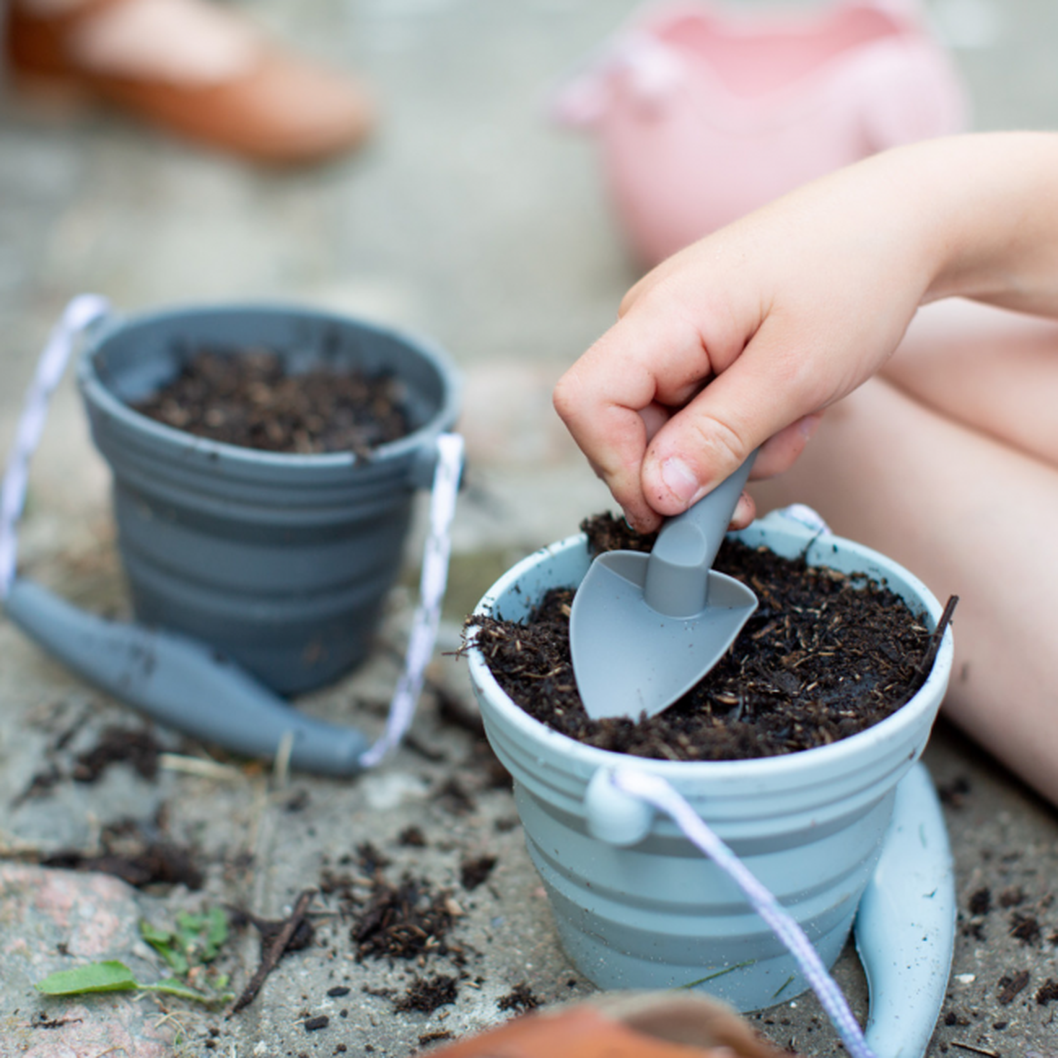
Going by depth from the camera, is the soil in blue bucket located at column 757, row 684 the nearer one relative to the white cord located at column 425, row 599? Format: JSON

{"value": true}

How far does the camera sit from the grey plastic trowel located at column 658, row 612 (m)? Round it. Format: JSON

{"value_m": 0.45}

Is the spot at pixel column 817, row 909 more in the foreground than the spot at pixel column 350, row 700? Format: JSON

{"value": true}

